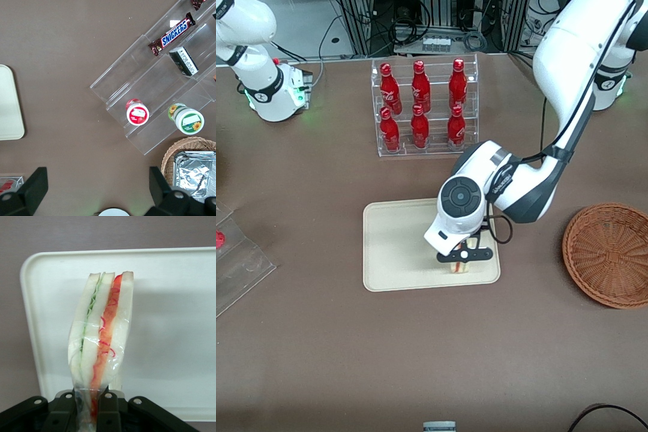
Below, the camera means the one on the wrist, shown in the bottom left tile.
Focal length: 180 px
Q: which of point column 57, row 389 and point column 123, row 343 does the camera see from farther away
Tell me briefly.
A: Point column 57, row 389.
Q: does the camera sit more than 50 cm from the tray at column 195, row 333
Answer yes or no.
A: No.
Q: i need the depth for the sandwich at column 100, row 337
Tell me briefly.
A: Estimated at 14.1 cm.
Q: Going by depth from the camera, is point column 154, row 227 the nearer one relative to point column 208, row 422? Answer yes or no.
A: Yes.
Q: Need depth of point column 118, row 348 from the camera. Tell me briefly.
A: About 13.7 cm.
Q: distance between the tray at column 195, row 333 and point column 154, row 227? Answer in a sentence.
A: It's about 15.3 cm.
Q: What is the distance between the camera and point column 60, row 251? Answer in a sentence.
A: It's roughly 22.3 cm from the lens.
